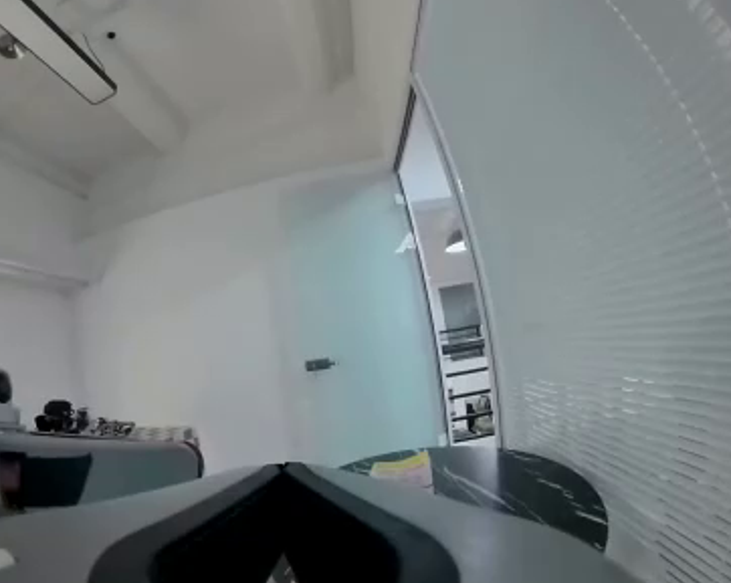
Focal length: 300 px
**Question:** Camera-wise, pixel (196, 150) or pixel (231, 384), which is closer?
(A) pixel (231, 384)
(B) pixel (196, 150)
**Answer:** A

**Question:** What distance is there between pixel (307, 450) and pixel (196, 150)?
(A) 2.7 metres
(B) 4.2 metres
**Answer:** A

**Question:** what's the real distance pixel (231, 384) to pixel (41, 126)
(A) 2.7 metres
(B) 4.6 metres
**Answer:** A

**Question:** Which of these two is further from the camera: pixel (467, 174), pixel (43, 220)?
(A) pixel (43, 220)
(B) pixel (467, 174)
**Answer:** A

